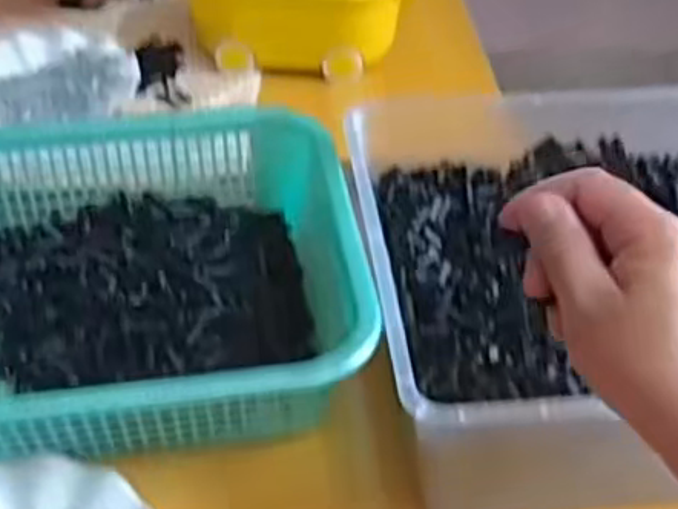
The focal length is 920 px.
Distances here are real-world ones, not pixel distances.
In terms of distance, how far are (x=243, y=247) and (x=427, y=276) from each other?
166 mm

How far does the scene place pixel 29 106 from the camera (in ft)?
2.898

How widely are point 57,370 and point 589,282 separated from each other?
40.5cm

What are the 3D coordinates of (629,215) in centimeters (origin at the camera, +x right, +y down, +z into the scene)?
(12.4, -1.7, 39.7)

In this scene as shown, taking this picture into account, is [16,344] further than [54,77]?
No

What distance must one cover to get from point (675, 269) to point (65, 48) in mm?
759

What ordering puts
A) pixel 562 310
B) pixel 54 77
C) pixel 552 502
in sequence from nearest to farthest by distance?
pixel 562 310 → pixel 552 502 → pixel 54 77

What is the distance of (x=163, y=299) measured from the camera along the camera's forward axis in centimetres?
67.1

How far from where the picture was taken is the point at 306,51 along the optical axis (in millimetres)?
955

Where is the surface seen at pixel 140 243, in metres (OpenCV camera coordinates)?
(-0.155, -0.009, 0.716)

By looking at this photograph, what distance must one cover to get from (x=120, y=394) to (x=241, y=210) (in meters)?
0.242

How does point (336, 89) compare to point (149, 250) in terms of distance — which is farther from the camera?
point (336, 89)

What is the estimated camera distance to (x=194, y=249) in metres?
0.720

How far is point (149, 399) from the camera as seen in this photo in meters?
0.569

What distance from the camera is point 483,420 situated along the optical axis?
478 millimetres

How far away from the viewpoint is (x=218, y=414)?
1.906ft

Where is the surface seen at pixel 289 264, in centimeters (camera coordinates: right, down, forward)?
(-4.0, 0.8, 73.1)

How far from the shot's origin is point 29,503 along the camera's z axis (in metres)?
0.570

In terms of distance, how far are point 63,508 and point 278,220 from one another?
302 millimetres

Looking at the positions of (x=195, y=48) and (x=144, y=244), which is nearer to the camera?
(x=144, y=244)

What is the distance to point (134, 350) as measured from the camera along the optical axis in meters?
0.648

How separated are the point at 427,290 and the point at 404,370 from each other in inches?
5.78

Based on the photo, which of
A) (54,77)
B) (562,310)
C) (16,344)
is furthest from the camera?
(54,77)
